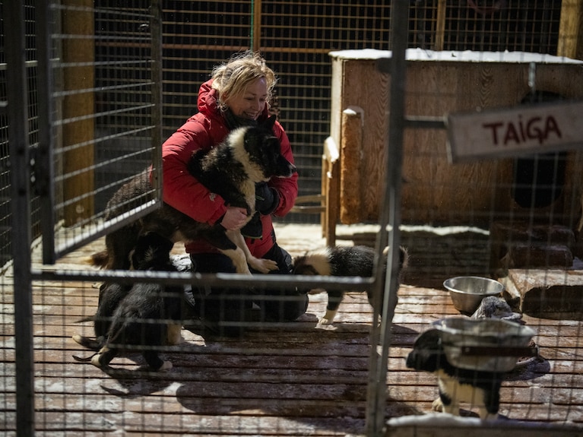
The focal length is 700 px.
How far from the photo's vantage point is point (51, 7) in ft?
9.46

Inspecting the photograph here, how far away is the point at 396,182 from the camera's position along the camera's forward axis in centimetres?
268

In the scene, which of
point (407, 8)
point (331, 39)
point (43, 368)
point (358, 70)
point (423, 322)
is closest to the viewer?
point (407, 8)

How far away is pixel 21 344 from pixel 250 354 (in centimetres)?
178

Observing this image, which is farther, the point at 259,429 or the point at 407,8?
the point at 259,429

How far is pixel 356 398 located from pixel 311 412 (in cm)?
31

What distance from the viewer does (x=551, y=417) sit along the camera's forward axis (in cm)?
366

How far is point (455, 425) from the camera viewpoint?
9.40 feet

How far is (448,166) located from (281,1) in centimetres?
345

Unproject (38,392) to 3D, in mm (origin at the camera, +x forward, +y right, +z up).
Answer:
(3782, -1365, -939)

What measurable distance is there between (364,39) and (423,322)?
3.69 meters

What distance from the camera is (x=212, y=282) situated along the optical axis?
2810 mm

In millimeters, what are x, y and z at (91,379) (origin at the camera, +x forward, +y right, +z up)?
(4019, -1147, -925)

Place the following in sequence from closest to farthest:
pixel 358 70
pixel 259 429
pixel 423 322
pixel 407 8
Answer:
1. pixel 407 8
2. pixel 259 429
3. pixel 423 322
4. pixel 358 70

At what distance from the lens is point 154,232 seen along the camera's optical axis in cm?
465

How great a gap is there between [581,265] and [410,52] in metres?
2.40

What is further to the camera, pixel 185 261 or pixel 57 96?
pixel 185 261

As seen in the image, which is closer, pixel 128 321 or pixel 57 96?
pixel 57 96

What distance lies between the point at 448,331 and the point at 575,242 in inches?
142

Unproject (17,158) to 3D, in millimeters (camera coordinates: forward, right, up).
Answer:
(2736, -1067, 234)

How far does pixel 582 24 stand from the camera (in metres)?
6.64

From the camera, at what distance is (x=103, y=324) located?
4.34 m

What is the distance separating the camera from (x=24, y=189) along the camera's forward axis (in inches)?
108
